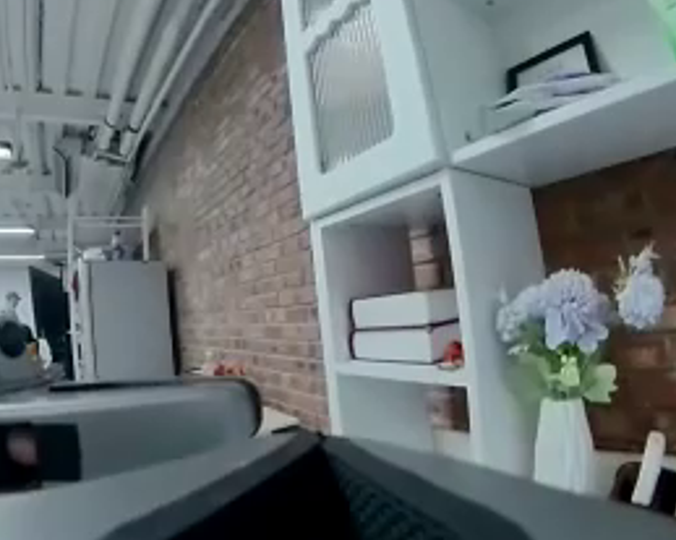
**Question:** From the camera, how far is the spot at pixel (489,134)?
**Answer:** 406 mm

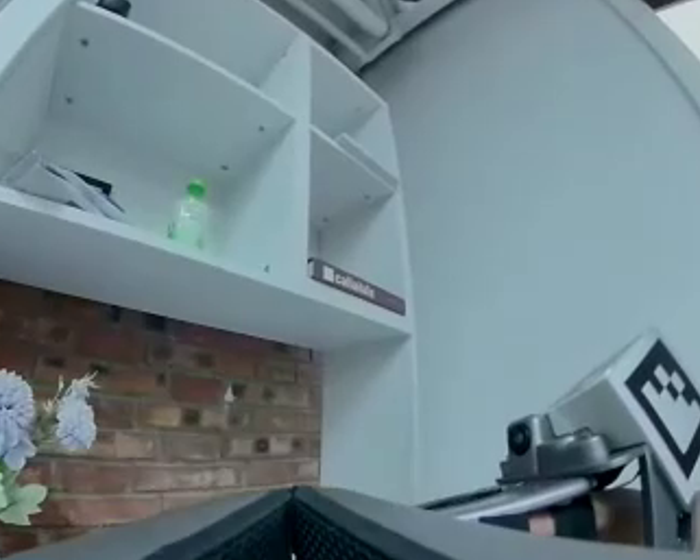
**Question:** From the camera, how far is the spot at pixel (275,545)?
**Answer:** 78 mm

